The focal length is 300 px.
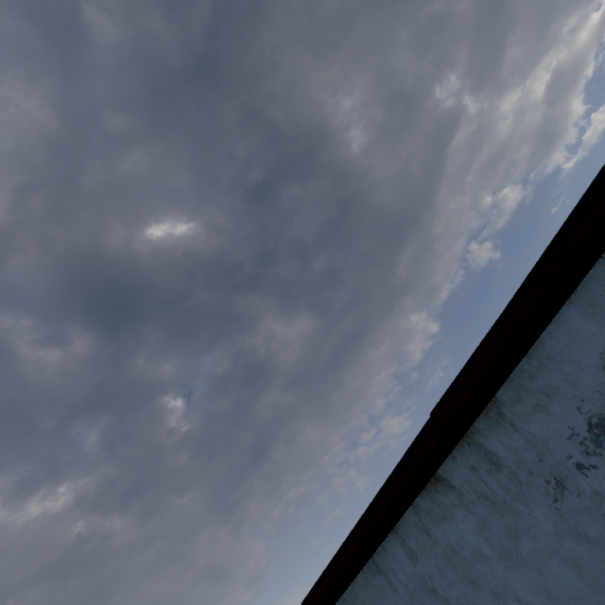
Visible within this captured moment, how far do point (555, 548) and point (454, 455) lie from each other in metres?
0.75

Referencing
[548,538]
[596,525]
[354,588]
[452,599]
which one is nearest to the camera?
[596,525]

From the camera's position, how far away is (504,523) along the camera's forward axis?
221 centimetres

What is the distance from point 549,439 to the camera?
2055 mm

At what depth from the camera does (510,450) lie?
2.21 metres

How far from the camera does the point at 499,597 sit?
220 centimetres

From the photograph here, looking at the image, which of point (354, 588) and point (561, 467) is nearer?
point (561, 467)

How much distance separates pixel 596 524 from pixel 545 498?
25cm

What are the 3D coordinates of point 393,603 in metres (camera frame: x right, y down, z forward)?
(0.85, 2.81, 2.82)

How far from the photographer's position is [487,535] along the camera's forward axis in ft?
7.51

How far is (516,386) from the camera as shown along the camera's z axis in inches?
87.3

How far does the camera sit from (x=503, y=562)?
2.20m

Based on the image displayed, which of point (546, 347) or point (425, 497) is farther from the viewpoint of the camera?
point (425, 497)

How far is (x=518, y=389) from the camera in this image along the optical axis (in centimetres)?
221

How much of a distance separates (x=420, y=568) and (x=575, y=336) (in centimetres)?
234

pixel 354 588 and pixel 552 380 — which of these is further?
pixel 354 588

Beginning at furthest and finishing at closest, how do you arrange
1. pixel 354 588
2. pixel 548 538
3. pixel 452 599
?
pixel 354 588
pixel 452 599
pixel 548 538

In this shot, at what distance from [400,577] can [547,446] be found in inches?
73.9

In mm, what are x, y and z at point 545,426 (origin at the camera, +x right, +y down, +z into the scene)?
(1669, 852, 2074)

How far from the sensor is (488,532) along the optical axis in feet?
7.50

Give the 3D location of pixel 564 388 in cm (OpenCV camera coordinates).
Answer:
(175, 57, 201)

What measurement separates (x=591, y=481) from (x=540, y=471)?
0.85 feet

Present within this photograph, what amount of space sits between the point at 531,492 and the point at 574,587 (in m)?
0.53
